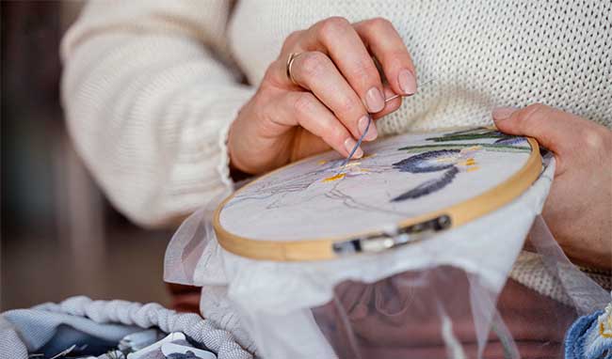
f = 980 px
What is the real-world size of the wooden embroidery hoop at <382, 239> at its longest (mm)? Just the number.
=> 178
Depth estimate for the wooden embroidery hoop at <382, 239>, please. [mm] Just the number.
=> 531
